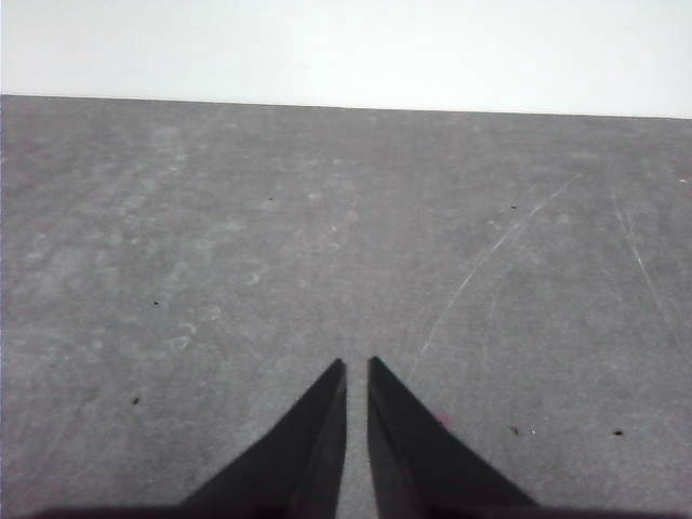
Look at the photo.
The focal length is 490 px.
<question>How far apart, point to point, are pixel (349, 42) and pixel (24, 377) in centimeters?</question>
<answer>53.7 cm.</answer>
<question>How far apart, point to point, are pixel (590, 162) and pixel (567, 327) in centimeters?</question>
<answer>30.7 cm.</answer>
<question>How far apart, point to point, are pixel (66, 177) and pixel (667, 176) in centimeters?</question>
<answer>61.9 cm.</answer>
